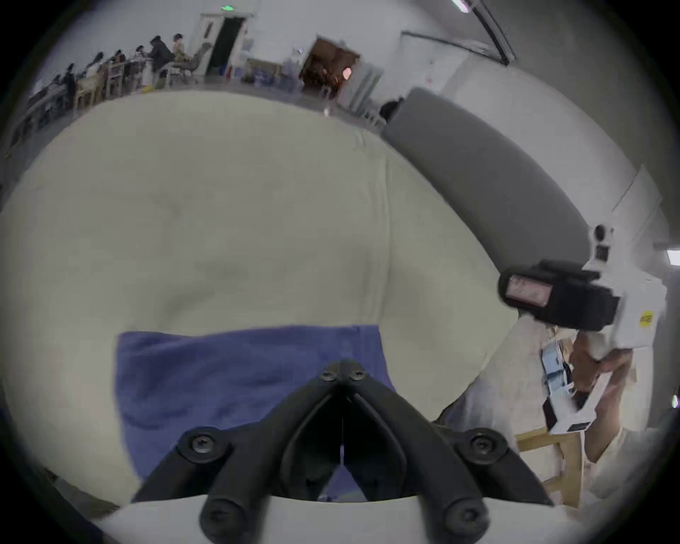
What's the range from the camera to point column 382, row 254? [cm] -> 39
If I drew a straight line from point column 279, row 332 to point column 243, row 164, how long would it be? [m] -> 0.36
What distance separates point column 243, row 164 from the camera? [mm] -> 362
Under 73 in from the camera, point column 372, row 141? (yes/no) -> yes
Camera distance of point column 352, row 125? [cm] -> 111
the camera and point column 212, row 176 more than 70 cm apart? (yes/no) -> no
